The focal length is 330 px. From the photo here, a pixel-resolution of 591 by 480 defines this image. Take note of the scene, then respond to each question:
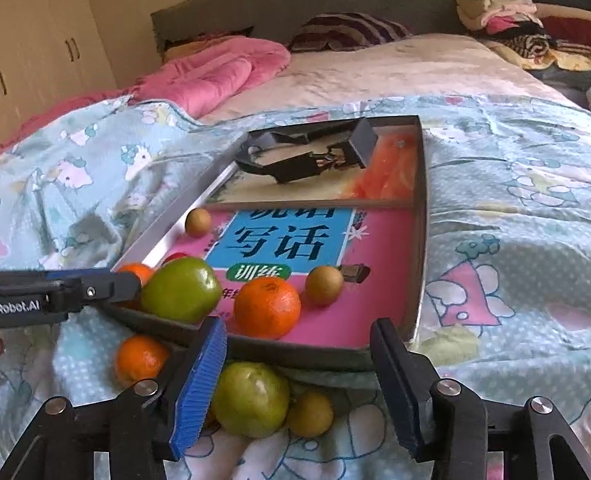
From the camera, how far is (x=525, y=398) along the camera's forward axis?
4.13 inches

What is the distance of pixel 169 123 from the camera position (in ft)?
1.992

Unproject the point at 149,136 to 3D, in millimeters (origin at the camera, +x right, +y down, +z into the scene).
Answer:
(-281, -199, 563)

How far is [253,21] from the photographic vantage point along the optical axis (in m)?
1.785

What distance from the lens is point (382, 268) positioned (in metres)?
0.208

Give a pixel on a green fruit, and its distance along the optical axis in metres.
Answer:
(251, 398), 0.135 metres

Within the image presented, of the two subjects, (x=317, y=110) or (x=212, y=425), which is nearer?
(x=212, y=425)

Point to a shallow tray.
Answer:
[418,248]

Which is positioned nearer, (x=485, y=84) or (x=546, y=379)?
(x=546, y=379)

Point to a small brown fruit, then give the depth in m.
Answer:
(310, 413), 0.142 m

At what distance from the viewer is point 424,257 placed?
0.164 m

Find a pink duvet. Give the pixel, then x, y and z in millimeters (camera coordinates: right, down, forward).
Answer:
[212,73], at (-254, -505, 877)

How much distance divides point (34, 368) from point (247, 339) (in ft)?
0.674

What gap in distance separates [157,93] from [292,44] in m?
1.157

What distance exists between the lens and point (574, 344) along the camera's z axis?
0.126 metres

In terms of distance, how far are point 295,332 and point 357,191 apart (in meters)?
0.141

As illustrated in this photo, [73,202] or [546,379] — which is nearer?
[546,379]

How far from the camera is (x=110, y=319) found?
21.0 centimetres

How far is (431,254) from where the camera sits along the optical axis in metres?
0.207

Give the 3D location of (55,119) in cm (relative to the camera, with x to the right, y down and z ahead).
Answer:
(-48.0, -23.9, 49.0)

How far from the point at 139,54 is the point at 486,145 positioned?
289.3 cm
